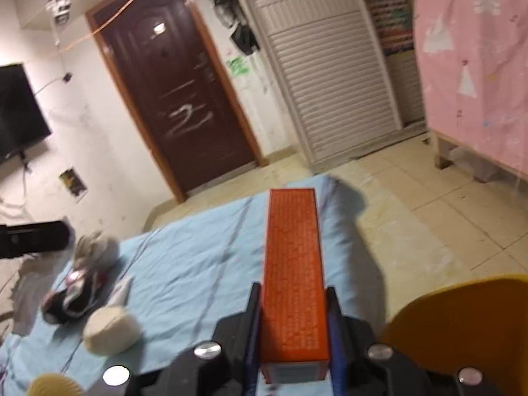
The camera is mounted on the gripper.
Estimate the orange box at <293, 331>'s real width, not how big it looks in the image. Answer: about 2.3 cm
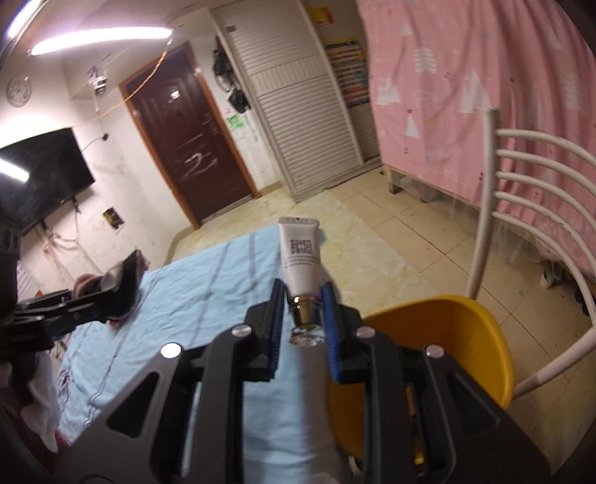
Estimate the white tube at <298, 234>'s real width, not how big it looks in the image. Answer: about 1.9 cm
